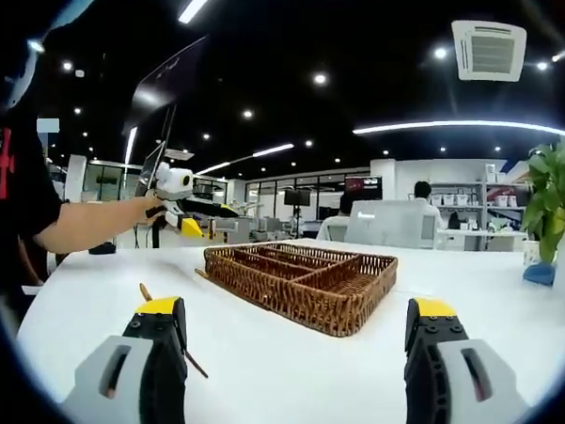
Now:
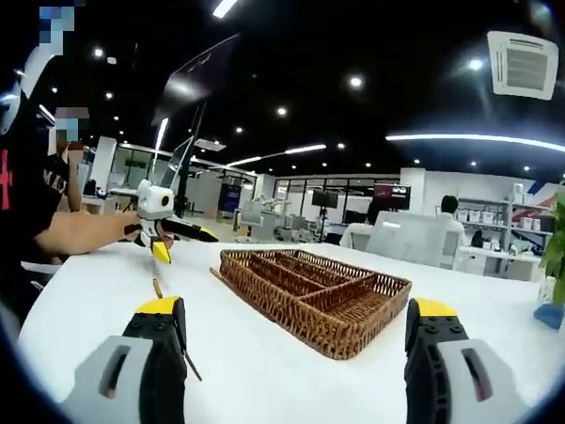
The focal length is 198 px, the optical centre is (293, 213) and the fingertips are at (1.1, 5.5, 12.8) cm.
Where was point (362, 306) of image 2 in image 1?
[353, 286]
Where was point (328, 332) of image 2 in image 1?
[328, 308]
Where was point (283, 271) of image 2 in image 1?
[269, 261]
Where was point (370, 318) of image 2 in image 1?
[366, 289]
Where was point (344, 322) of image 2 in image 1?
[342, 296]
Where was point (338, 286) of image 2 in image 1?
[327, 267]
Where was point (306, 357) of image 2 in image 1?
[306, 338]
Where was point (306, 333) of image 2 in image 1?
[305, 315]
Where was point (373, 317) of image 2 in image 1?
[368, 288]
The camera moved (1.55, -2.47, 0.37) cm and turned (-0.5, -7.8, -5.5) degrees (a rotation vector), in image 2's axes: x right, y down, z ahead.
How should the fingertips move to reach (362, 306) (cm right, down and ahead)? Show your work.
Match in image 1: (353, 286)
Lens distortion: too large to triangulate
Depth by eye: about 32.1 cm
Right of the camera: about 12.7 cm
Down from the camera: about 17.2 cm
From the fingertips = (right, down, depth) - fingertips = (12.7, 17.2, 32.1) - (1.1, 5.5, 12.8) = (11.6, 11.7, 19.3) cm
Would closing now pinch that exact spot? no
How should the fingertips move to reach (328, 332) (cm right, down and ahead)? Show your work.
Match in image 1: (328, 308)
Lens distortion: too large to triangulate
Depth by eye: about 19.0 cm
Right of the camera: about 3.9 cm
Down from the camera: about 13.3 cm
From the fingertips = (right, down, depth) - fingertips = (3.9, 13.3, 19.0) - (1.1, 5.5, 12.8) = (2.8, 7.8, 6.2) cm
Would closing now pinch that exact spot? no
